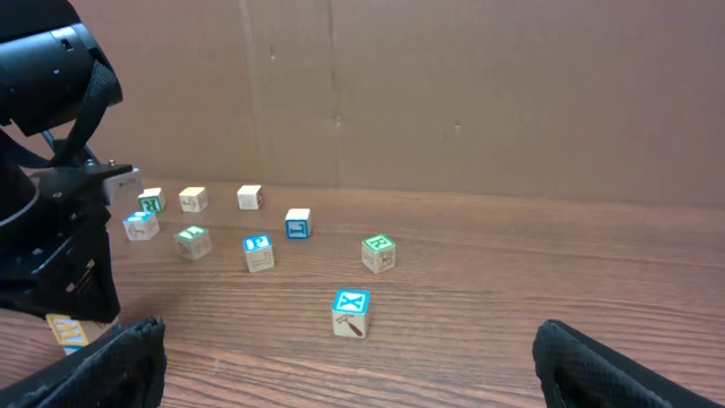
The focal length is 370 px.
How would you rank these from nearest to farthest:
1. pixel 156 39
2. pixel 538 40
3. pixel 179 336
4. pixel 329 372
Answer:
pixel 329 372
pixel 179 336
pixel 538 40
pixel 156 39

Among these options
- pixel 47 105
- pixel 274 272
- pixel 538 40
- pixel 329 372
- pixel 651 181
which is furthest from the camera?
pixel 651 181

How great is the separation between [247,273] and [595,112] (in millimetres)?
524

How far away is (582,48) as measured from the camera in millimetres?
492

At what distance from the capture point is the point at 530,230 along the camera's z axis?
49.9cm

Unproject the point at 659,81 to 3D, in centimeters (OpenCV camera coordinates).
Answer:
(40.6, -16.4, 49.1)

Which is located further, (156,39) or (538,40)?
(156,39)

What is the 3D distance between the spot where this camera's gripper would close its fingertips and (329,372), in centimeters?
23.4

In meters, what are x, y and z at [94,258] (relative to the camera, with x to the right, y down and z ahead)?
(-0.193, 0.041, 0.266)

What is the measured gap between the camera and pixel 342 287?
40.1 cm

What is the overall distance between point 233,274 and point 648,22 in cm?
60.6

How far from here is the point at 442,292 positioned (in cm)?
38.9

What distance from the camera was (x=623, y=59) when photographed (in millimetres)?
489

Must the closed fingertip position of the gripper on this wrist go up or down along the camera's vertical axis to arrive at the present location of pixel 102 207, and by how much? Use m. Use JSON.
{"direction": "up", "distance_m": 0.031}

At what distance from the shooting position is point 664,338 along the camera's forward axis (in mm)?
323

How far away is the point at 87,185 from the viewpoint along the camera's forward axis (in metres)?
0.271

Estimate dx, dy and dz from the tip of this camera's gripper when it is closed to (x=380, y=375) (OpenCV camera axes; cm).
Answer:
(1.7, 10.6, 20.3)

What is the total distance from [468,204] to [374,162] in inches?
6.61

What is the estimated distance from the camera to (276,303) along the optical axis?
0.381 meters

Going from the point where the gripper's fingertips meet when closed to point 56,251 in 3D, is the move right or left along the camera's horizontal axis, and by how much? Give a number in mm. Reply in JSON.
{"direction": "left", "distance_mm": 190}

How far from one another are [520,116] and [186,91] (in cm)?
55.3

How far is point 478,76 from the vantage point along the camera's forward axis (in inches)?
20.98

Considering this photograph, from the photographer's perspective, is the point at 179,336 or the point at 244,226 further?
the point at 244,226

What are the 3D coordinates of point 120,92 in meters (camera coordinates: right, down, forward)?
(-0.151, -0.070, 0.231)

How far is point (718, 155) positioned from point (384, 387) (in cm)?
58.1

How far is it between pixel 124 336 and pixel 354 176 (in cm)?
57.0

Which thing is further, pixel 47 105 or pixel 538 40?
pixel 538 40
